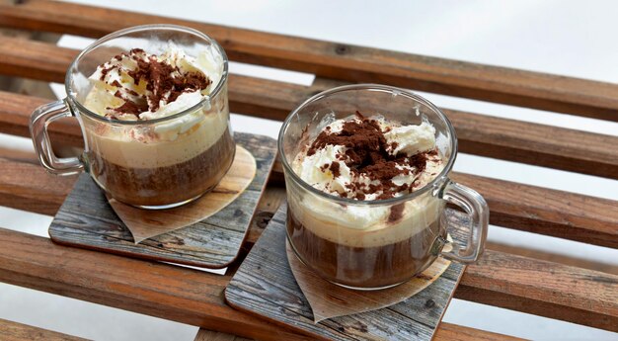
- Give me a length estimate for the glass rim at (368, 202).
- around 0.082 meters
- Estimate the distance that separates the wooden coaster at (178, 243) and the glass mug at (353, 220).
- around 0.116 meters
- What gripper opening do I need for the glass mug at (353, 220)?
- around 0.091 meters
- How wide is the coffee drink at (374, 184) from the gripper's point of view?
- around 0.081 meters
